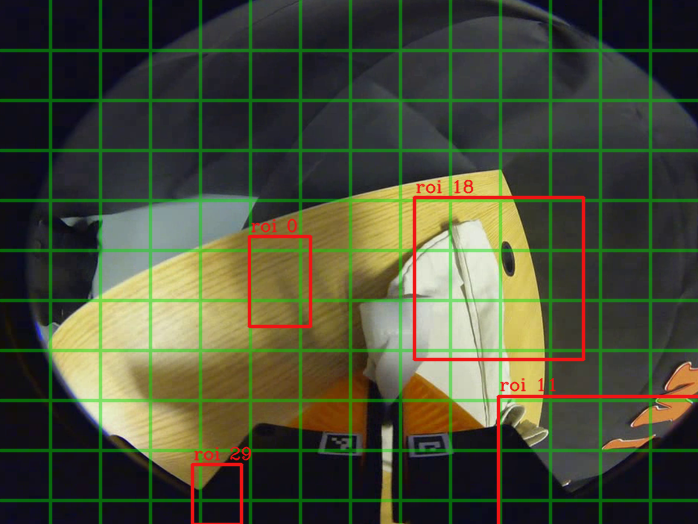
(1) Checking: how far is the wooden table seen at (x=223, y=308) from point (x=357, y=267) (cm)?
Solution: 9.1 cm
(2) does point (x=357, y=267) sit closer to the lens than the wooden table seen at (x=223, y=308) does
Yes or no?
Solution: no
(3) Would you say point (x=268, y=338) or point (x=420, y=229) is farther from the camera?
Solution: point (x=420, y=229)
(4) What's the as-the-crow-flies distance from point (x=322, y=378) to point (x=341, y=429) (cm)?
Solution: 6.0 cm
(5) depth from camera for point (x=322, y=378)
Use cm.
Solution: 12.8 cm
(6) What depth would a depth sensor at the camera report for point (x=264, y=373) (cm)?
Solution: 11.1 cm
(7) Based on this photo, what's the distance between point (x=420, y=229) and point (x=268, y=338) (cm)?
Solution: 15.8 cm
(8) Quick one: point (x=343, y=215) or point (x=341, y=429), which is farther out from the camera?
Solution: point (x=343, y=215)
